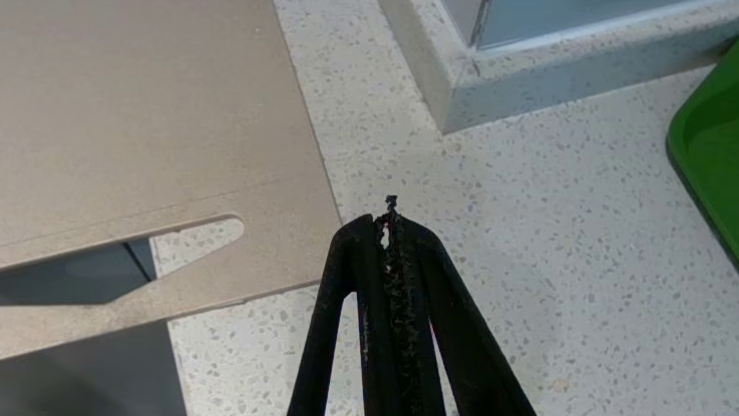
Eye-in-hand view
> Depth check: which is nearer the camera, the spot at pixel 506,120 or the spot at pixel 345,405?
the spot at pixel 345,405
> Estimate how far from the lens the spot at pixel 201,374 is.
28.7 centimeters
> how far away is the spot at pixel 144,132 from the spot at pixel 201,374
13.8 centimeters
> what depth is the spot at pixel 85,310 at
29.3 centimeters
